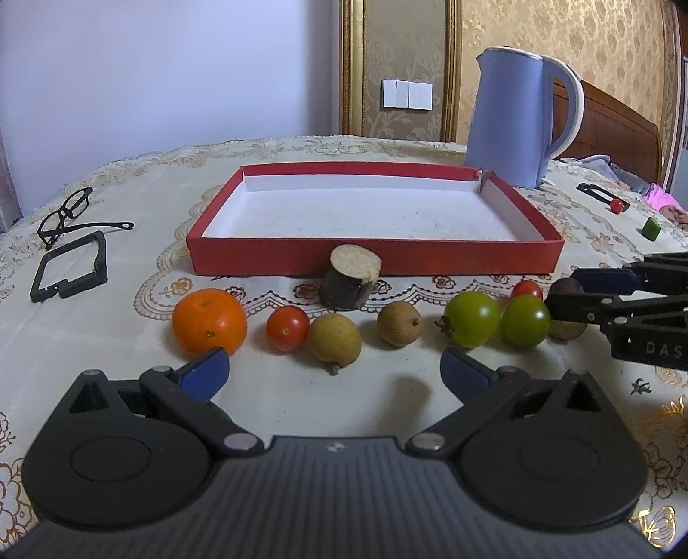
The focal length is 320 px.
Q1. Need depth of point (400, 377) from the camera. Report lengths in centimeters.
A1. About 16.2 centimeters.

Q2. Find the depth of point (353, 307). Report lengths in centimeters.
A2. About 20.6 centimeters.

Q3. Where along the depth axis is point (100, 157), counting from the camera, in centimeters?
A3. About 77.2 centimeters.

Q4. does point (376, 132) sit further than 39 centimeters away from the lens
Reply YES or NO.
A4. YES.

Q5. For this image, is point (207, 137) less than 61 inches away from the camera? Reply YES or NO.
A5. YES.

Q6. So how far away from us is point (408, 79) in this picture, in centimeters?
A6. About 83.3 centimeters.

